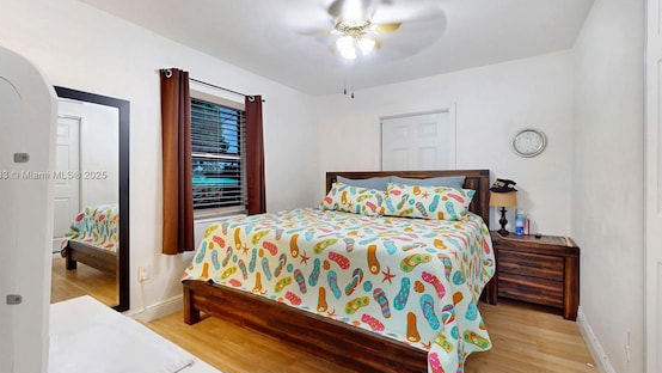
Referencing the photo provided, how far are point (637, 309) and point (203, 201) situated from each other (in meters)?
3.13

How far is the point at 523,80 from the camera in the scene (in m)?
2.86

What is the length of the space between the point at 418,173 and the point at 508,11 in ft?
5.61

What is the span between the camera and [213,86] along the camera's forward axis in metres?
2.88

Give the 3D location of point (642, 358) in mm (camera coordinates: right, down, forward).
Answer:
(1326, 727, 1272)

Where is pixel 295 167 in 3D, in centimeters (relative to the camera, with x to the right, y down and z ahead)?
(-46, -25, 393)

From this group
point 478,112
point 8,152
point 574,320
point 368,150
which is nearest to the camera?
point 8,152

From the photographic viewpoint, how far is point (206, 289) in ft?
7.52

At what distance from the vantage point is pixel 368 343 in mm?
1584

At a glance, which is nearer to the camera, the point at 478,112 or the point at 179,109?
the point at 179,109

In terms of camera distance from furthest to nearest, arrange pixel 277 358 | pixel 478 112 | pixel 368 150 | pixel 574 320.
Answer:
pixel 368 150 → pixel 478 112 → pixel 574 320 → pixel 277 358

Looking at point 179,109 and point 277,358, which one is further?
point 179,109

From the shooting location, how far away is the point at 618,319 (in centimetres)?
151

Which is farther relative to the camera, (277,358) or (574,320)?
(574,320)

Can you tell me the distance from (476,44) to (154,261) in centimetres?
329

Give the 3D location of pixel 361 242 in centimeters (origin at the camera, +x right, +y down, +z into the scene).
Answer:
(18, 33, 178)

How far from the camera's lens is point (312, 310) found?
1791 millimetres

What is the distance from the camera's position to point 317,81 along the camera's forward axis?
359 centimetres

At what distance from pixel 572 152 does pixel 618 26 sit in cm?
142

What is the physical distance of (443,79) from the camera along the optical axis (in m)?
3.28

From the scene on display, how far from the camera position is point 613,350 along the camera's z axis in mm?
1581

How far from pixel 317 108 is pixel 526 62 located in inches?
100

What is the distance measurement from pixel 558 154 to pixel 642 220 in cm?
168
